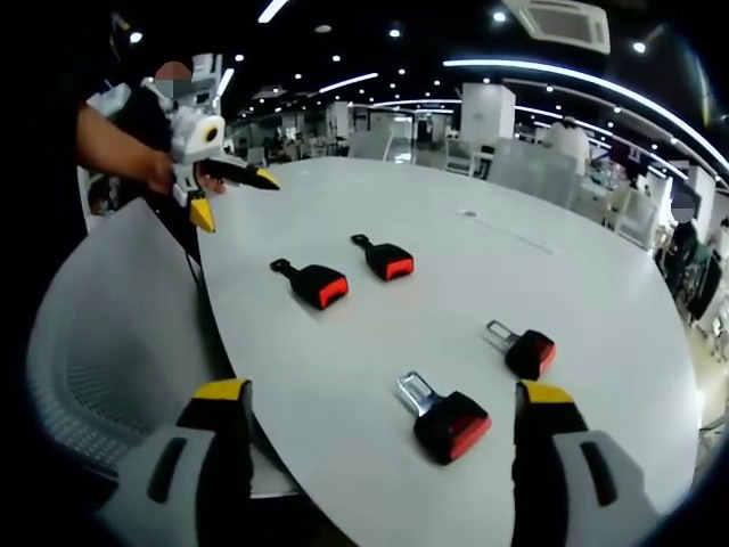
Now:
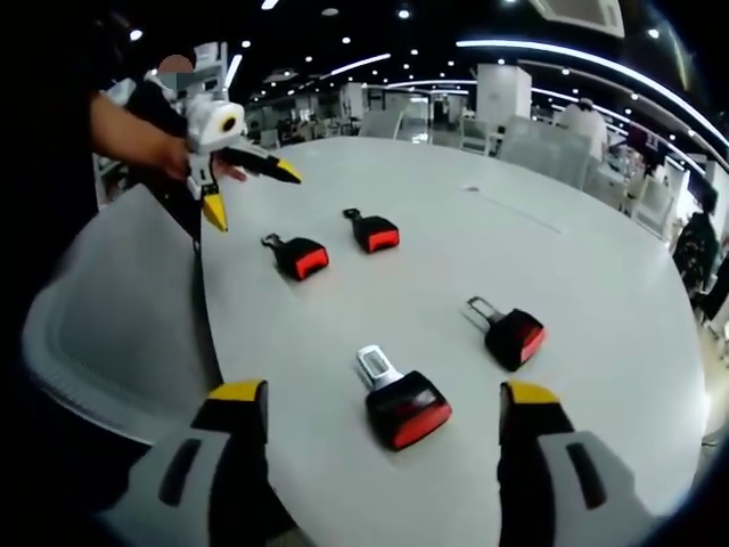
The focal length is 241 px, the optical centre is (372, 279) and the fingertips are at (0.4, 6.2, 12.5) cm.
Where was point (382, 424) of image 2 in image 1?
[433, 443]
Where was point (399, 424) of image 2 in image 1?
[452, 440]
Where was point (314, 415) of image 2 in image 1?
[361, 441]
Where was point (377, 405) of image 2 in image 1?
[429, 426]
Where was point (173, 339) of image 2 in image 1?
[182, 362]
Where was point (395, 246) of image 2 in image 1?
[410, 274]
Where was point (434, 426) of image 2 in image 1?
[477, 439]
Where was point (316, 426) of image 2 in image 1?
[364, 451]
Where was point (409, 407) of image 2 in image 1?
[457, 425]
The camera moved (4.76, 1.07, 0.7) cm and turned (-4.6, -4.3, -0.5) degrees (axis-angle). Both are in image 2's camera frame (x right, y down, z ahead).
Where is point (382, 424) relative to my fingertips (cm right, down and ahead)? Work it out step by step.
Same point in image 1: (433, 443)
Lens distortion: too large to triangulate
Estimated depth ≈ 13.9 cm
Right of the camera ≈ 0.6 cm
Down from the camera ≈ 9.6 cm
From the fingertips = (right, down, depth) - fingertips = (0.6, 9.6, 13.9) - (0.4, 6.2, 12.5) = (0.2, 3.4, 1.4) cm
Would closing now pinch that exact spot? no
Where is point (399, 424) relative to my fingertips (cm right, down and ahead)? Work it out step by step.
Same point in image 1: (452, 440)
Lens distortion: too large to triangulate
Estimated depth ≈ 13.1 cm
Right of the camera ≈ 1.7 cm
Down from the camera ≈ 9.0 cm
From the fingertips = (right, down, depth) - fingertips = (1.7, 9.0, 13.1) - (0.4, 6.2, 12.5) = (1.3, 2.8, 0.6) cm
Would closing now pinch that exact spot? no
